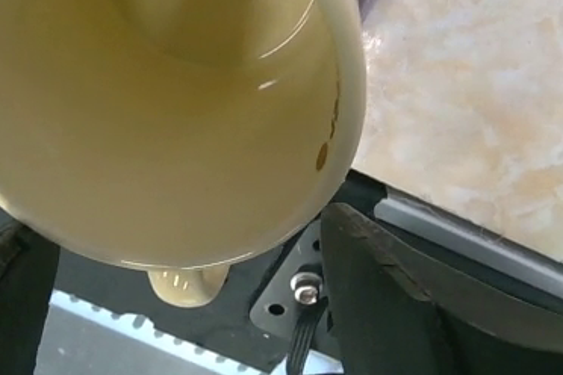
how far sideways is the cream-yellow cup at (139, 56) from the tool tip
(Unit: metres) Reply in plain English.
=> Laterally, the cream-yellow cup at (139, 56) lies away from the gripper tips by 0.016 meters to the left.
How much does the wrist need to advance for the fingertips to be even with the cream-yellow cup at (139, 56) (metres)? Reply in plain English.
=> Moving straight along its axis, the tool tip reaches the level of the cream-yellow cup at (139, 56) after 0.049 meters.
